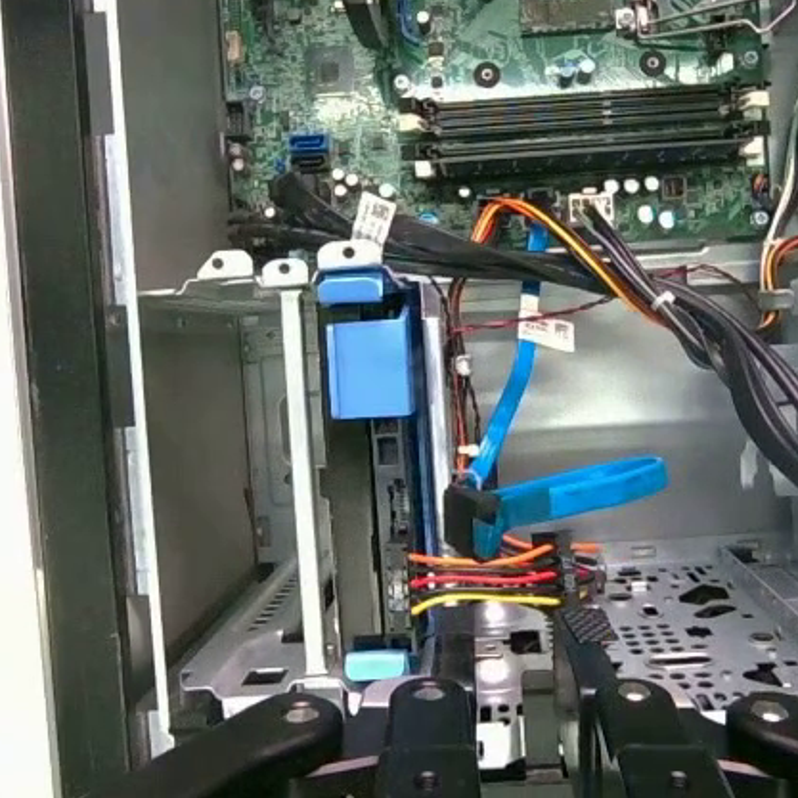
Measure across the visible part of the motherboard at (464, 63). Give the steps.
True size ~ 24.5 cm
Endpoints: (224, 63), (764, 63)
Size in the image = 764 - 224 = 540 px
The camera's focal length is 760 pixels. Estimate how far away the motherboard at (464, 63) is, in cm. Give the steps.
Depth = focal length * true size / size in the image = 760 * 24.5 / 540 = 34.5 cm
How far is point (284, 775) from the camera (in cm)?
9.8
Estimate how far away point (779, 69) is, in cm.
35.1
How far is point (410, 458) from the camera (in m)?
0.213
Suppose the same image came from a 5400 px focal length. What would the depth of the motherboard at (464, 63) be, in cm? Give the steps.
Depth = focal length * true size / size in the image = 5400 * 24.5 / 540 = 245.0 cm
